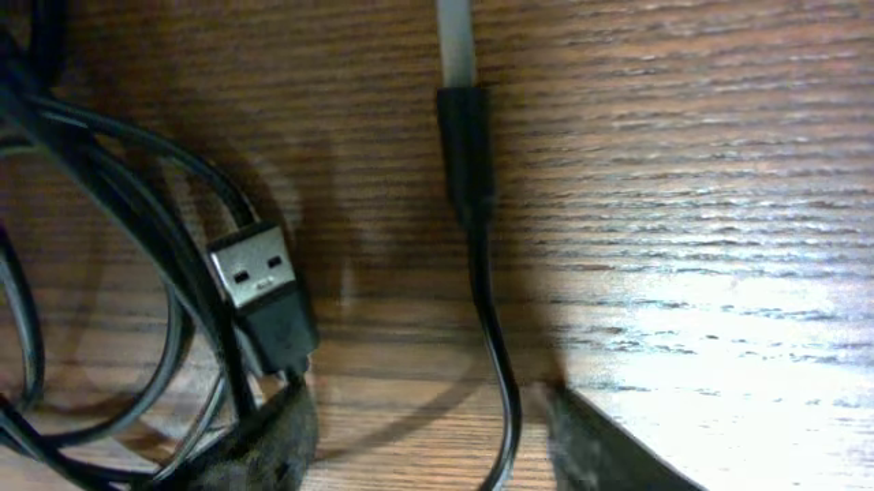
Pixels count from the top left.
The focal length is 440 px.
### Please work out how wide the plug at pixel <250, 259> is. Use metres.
0.013

